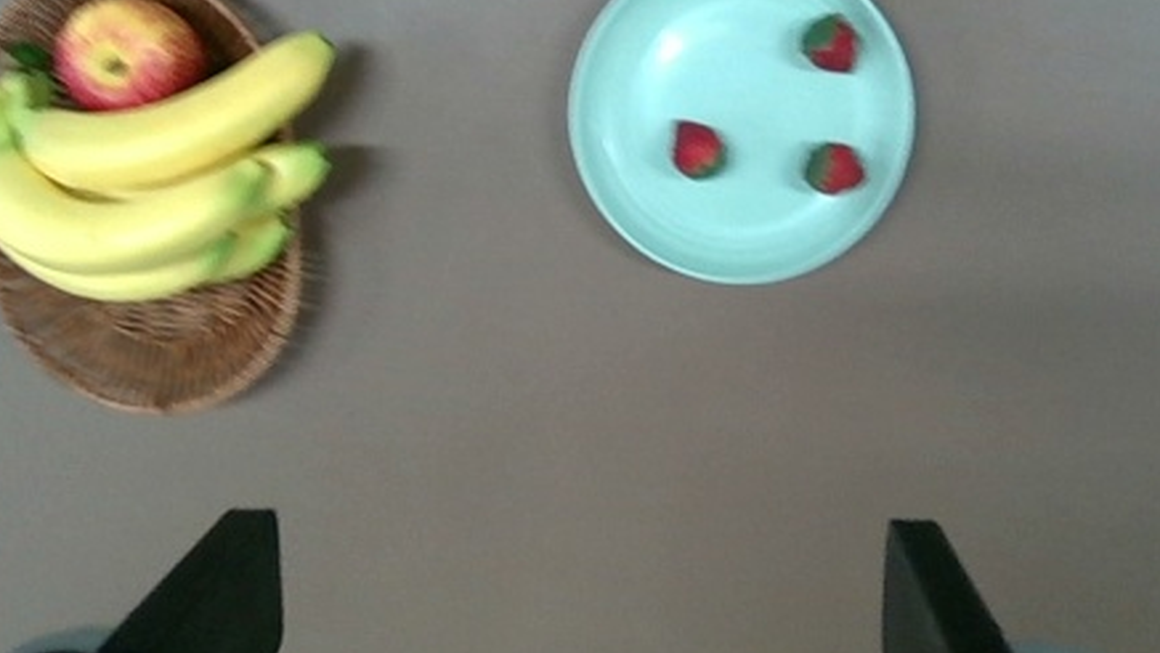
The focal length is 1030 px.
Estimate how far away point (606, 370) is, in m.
0.659
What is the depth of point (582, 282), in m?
0.651
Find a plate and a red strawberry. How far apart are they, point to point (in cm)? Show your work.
Plate: pixel (696, 43), depth ≈ 61.8 cm
Red strawberry: pixel (832, 171), depth ≈ 59.9 cm
Offset across the image ≈ 10.9 cm
Depth offset = 61.8 - 59.9 = 1.9 cm
Total distance = sqrt(offset across the image^2 + depth offset^2) = sqrt(10.9^2 + 1.9^2) = 11.1 cm
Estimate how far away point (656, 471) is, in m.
0.667
